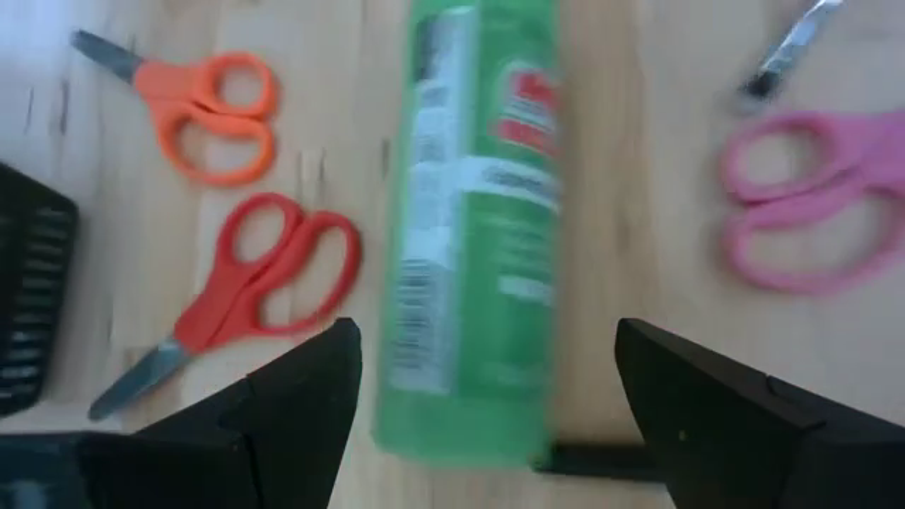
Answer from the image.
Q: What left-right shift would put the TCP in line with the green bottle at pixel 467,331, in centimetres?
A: Roughly 0.7 cm to the left.
